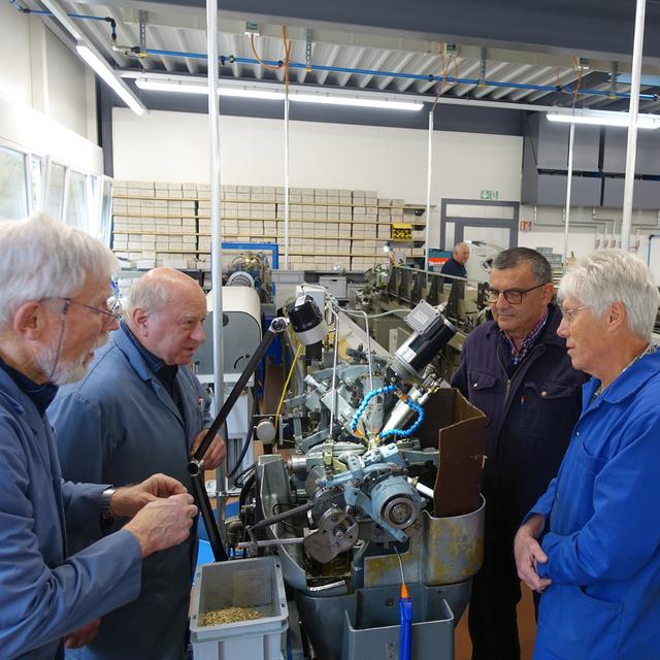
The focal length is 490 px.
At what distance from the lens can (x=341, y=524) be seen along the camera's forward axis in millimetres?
1105

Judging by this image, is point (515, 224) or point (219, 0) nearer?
point (219, 0)

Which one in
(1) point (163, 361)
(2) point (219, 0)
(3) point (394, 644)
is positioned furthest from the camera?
(2) point (219, 0)

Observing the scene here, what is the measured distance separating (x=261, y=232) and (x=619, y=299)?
6700mm

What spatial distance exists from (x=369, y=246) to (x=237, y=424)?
5320 mm

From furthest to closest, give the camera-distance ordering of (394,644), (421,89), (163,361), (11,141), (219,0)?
(421,89) → (11,141) → (219,0) → (163,361) → (394,644)

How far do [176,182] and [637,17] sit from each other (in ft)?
22.7

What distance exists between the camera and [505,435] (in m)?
1.62

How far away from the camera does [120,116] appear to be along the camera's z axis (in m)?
7.63

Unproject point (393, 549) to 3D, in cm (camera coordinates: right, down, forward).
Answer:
(15, 53, 121)

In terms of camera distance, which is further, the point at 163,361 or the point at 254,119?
the point at 254,119

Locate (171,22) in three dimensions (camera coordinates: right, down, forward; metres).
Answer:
(-1.61, -3.12, 5.02)

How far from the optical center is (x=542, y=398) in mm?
1575

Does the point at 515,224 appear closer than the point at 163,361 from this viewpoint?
No

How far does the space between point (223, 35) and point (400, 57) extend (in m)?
2.18

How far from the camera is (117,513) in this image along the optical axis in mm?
1124

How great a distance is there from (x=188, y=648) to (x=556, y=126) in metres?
8.89

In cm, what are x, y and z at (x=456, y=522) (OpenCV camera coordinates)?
(30, 45, 116)

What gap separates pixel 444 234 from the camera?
8594 mm

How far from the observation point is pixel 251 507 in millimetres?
1645

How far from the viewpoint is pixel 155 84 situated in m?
5.06

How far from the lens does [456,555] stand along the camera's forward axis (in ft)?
3.88

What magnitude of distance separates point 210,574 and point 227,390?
1682mm
